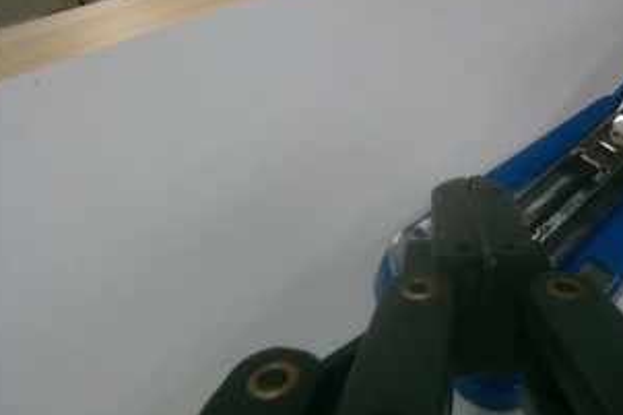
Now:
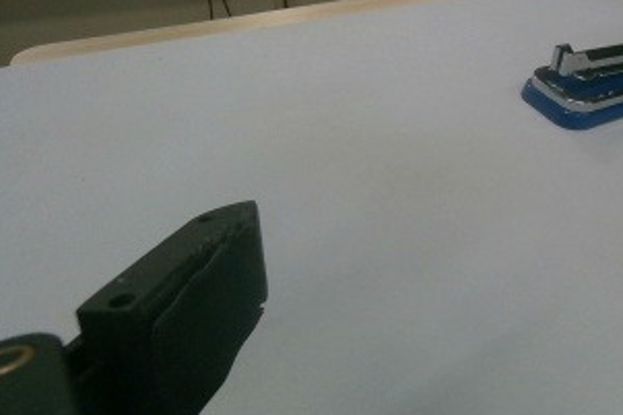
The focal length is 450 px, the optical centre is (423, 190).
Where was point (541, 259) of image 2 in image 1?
out of view
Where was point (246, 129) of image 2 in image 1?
out of view
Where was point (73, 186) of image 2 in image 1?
out of view
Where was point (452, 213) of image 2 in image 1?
out of view
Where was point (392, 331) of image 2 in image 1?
out of view
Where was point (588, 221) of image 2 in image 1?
out of view
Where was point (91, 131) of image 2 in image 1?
out of view
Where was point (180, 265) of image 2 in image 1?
on the gripper
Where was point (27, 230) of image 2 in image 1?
out of view
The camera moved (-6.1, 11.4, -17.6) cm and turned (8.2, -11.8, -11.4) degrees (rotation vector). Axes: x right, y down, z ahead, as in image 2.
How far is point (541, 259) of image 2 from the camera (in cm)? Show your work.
Same point in image 1: out of view, so can't triangulate
Depth by eye: about 20.0 cm
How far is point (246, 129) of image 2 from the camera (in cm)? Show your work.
Same point in image 1: out of view, so can't triangulate
Depth by eye: about 26.9 cm
